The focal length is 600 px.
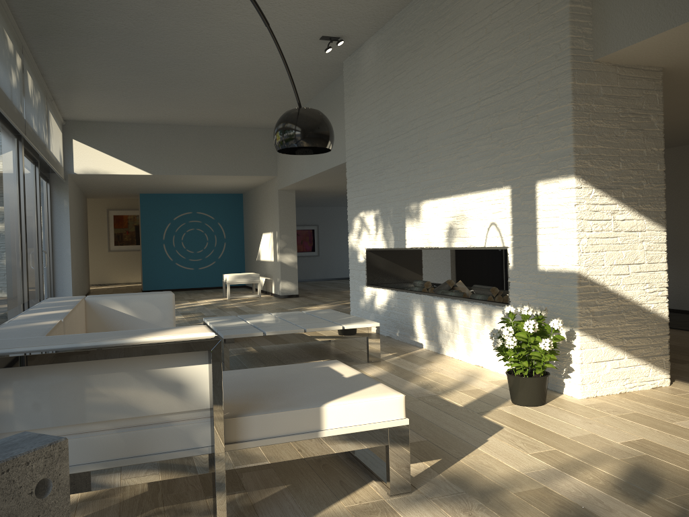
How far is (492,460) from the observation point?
2.52 metres

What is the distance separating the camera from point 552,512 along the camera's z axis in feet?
6.64

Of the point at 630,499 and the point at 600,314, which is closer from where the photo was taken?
the point at 630,499

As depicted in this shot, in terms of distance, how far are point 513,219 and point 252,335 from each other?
6.59 ft

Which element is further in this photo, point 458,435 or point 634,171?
point 634,171

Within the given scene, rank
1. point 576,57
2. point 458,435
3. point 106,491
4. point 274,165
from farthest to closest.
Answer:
1. point 274,165
2. point 576,57
3. point 458,435
4. point 106,491

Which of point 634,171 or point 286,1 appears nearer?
point 634,171

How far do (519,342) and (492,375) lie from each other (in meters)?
0.66

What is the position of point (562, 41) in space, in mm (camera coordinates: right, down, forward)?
(1271, -1218, 3472)

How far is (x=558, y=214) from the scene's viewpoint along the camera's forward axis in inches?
140

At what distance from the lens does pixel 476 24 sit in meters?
4.30

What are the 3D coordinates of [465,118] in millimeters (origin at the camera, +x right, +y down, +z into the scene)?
(907, -990, 4479)

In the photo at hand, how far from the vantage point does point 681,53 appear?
3.38m

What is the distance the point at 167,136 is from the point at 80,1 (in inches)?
200

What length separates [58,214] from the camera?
949 cm

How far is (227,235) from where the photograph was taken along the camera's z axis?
45.4 feet

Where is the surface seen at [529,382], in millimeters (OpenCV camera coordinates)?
(1017, 726, 3284)

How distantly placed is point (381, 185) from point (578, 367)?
3023 mm

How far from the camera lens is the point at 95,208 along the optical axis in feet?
53.8

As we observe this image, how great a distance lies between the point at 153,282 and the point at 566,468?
39.4 ft

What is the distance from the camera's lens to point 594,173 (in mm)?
3472

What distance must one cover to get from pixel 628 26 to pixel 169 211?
11534 mm

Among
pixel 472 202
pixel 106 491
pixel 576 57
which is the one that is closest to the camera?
pixel 106 491
